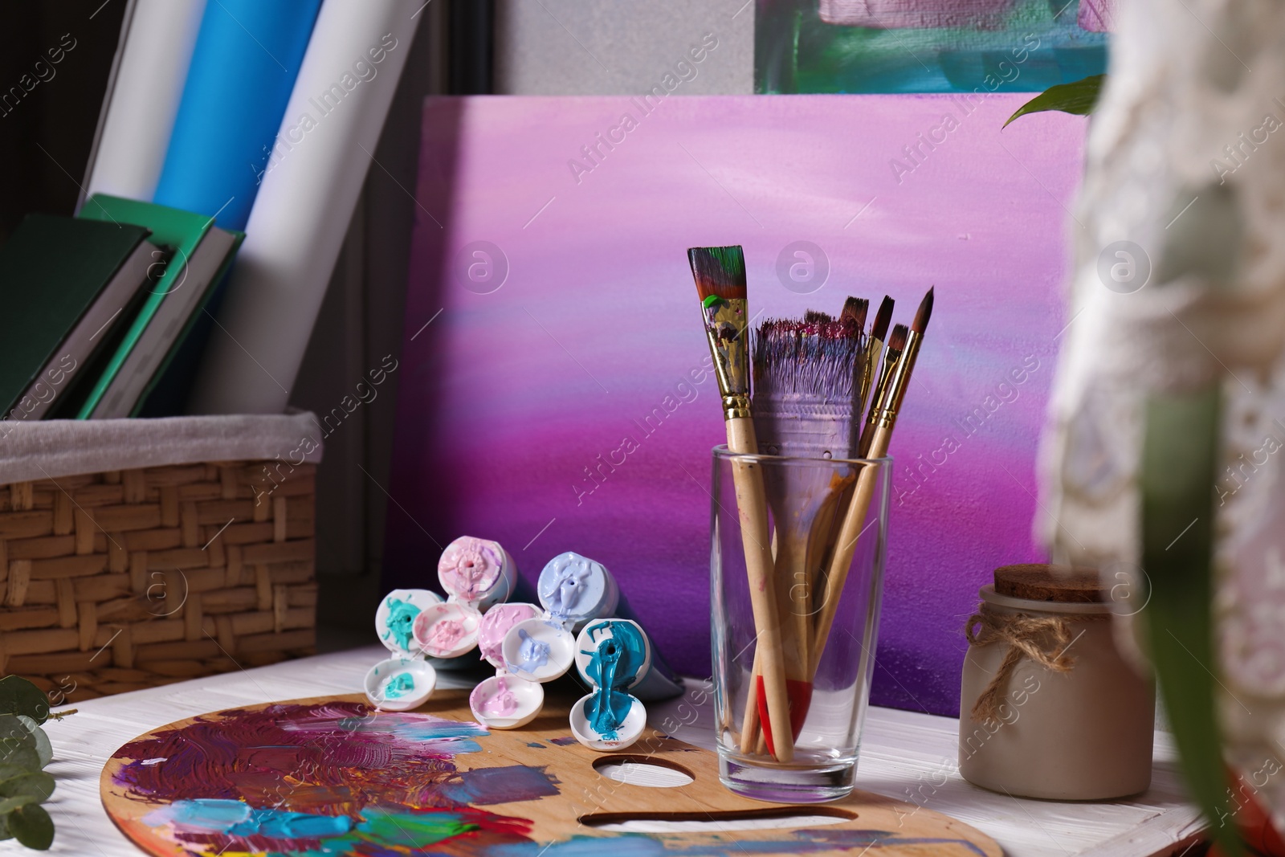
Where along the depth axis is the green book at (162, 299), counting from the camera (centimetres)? around 89.1 cm
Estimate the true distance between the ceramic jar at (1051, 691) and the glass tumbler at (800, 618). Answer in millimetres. around 101 mm
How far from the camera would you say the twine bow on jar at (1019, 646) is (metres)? around 0.725 m
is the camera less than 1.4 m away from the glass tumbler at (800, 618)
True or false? true
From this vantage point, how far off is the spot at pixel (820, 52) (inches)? around 36.9 in
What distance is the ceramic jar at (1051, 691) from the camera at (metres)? around 0.717 m
